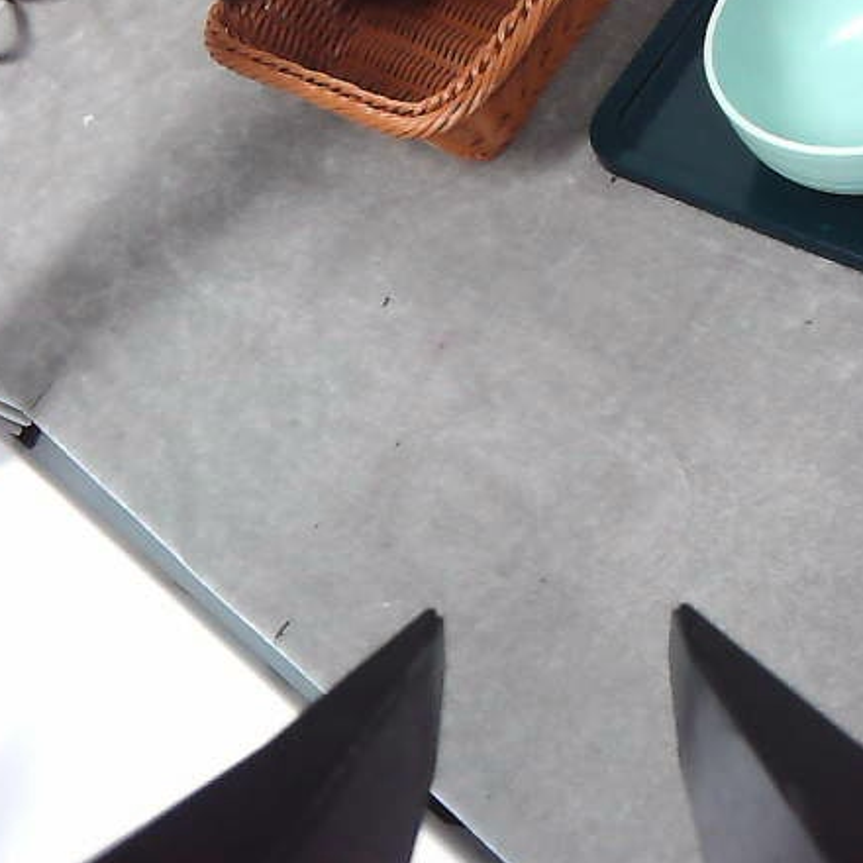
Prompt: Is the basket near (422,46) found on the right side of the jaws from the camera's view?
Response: Nope.

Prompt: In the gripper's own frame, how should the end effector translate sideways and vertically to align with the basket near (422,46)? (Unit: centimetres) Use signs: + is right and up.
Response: -7.0, 8.9

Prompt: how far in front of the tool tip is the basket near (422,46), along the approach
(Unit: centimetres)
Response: 41.2

